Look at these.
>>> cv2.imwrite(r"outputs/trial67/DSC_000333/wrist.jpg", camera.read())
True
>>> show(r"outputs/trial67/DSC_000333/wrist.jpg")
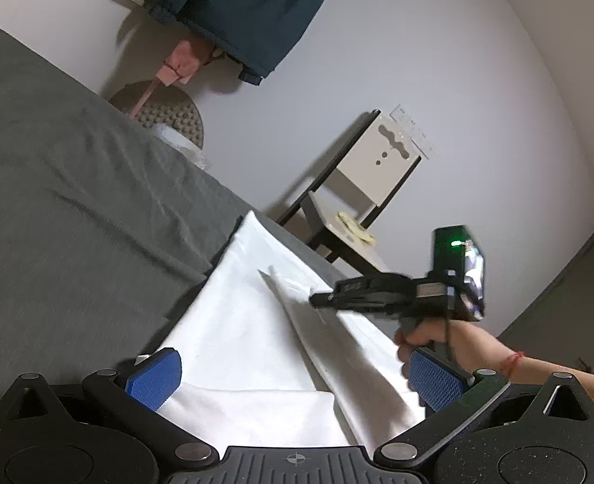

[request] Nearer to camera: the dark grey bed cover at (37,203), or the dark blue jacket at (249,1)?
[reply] the dark grey bed cover
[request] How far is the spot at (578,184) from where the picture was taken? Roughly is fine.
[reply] about 1.9 m
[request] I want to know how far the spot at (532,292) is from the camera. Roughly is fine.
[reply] about 2.2 m
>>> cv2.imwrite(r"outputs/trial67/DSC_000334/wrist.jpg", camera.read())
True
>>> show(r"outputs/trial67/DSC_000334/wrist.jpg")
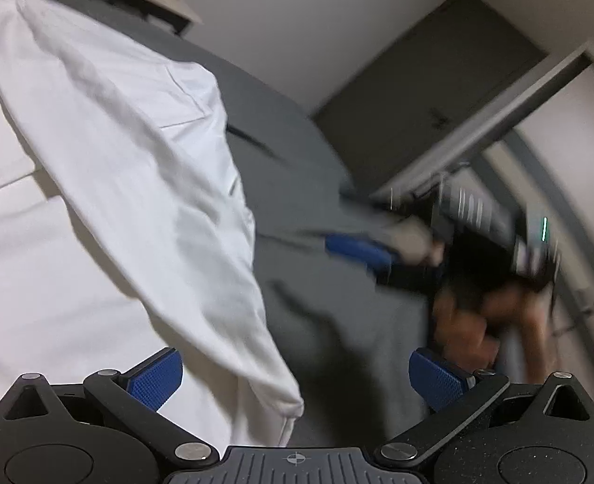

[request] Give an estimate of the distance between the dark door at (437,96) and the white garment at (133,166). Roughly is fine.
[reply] about 2.3 m
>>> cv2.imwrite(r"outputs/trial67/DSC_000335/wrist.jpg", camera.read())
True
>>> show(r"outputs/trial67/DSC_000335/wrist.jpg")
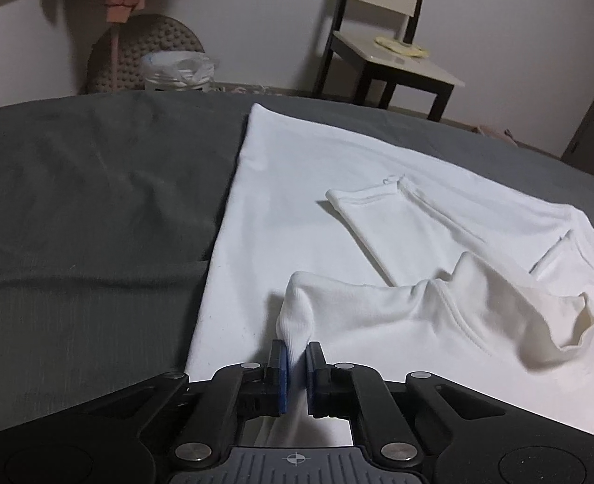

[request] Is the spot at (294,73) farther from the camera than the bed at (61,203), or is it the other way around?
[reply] the spot at (294,73)
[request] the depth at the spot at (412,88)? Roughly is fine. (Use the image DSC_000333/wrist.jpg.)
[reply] about 1.5 m
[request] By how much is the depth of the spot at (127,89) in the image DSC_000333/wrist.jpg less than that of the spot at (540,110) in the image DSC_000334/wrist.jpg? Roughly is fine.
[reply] 0.3 m
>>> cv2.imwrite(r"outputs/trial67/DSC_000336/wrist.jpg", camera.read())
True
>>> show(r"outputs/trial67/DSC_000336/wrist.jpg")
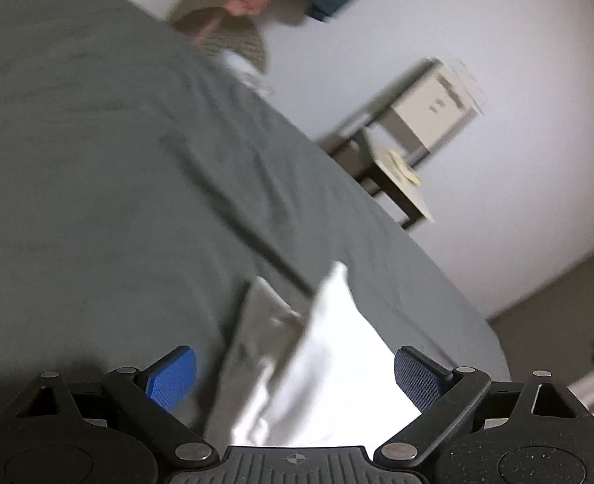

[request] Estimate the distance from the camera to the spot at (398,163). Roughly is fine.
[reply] about 1.5 m
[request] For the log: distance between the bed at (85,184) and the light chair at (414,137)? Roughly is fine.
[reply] about 1.6 m
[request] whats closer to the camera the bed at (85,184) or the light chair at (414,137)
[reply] the bed
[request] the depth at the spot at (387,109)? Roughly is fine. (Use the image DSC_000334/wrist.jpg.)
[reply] about 2.3 m
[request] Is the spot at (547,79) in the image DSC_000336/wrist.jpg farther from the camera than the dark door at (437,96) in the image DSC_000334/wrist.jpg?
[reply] nope
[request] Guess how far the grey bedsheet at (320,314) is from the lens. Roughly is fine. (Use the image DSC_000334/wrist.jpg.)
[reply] about 0.4 m
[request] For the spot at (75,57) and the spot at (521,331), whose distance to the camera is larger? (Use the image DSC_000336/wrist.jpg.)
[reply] the spot at (521,331)
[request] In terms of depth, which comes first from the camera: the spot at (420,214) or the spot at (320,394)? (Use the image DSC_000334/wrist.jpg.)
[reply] the spot at (420,214)
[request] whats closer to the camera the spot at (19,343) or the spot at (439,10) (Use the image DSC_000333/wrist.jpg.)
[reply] the spot at (19,343)
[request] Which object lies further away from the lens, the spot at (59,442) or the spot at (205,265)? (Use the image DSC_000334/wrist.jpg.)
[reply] the spot at (205,265)
